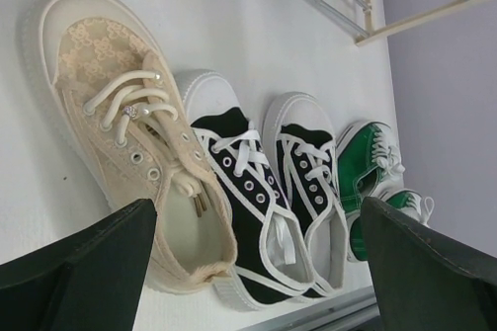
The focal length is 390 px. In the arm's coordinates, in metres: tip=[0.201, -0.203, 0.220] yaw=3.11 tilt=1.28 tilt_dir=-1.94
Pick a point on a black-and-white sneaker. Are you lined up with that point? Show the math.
Black-and-white sneaker: pixel (272, 272)
Where the gripper would land, going straight down: (52, 233)
Offset right in the image ≈ 0.162 m
Offset up in the image ≈ -0.028 m
Image right, in the arm's axes = (cos(yaw), sin(yaw)) = (cos(3.11), sin(3.11)) = (-1.000, 0.032)
Image up, in the arm's axes = (-sin(yaw), cos(yaw)) = (-0.032, -1.000)
Move = offset right × image right + offset up × image up = 0.162 × (-1.000, 0.032) + (-0.028) × (-0.032, -1.000) = (-0.161, 0.033) m
New position = tip + move = (0.201, -0.203) + (-0.161, 0.033) = (0.040, -0.170) m
Length of the move = √((-0.161)² + 0.033²) = 0.164 m
Lined up (within 0.02 m)? 0.164 ≥ 0.02, so no
